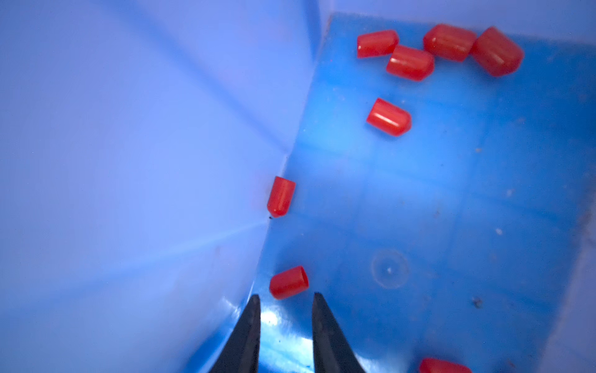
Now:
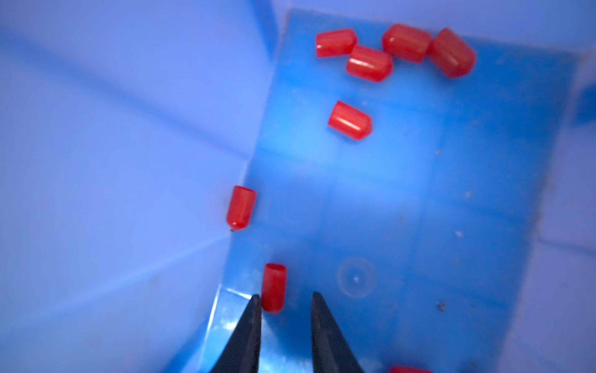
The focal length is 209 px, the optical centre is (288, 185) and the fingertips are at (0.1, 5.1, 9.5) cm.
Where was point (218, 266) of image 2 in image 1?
[258, 249]
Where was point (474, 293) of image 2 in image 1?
[512, 292]
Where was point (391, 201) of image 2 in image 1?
[427, 196]
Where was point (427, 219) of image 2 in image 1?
[464, 216]
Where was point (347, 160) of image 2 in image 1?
[384, 155]
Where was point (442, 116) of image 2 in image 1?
[483, 114]
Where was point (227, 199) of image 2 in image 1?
[269, 187]
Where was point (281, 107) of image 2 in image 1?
[320, 104]
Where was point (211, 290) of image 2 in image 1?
[250, 271]
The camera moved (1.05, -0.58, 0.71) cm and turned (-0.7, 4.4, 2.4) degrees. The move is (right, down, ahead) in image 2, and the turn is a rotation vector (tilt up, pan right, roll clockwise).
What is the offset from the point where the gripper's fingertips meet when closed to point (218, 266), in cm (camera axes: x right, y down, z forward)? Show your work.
Same point in image 1: (258, 249)
Lens distortion: small
Corrected for the turn = (258, 249) rotated by (0.7, -4.4, -2.4) degrees = (244, 249)
Shift in x = 244 − 218 = 26 px
Pixels from centre = 244 − 288 = -44 px
Depth = (focal length × move right − pixels from centre × move ahead) ÷ shift = (209 × 1.05 − (-44) × 0.71) ÷ 26 = (219.45 − (-31.24)) ÷ 26 = 250.69 ÷ 26 = 9.6 cm
Right of the camera ≈ -3.2 cm
Down from the camera ≈ 3.5 cm
From the fingertips = (right, down, depth) − fingertips = (-3.2, 3.5, 9.6) − (0.1, 5.1, 9.5) = (-3.3, -1.6, 0.1) cm
Between the fingers? maybe
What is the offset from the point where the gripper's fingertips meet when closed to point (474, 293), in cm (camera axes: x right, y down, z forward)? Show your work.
Same point in image 1: (512, 292)
Lens distortion: small
Corrected for the turn = (512, 292) rotated by (0.7, -4.4, -2.4) degrees = (483, 273)
Shift in y = 273 − 293 = -20 px
Pixels from centre = 273 − 185 = 88 px
Depth = (focal length × move down − pixels from centre × move ahead) ÷ shift = (209 × (-0.58) − 88 × 0.71) ÷ (-20) = (-121.22 − 62.48) ÷ (-20) = -183.7 ÷ (-20) = 9.2 cm
Right of the camera ≈ 8.2 cm
Down from the camera ≈ 4.4 cm
From the fingertips = (right, down, depth) − fingertips = (8.2, 4.4, 9.2) − (0.1, 5.1, 9.5) = (8.1, -0.7, -0.3) cm
Between the fingers? no
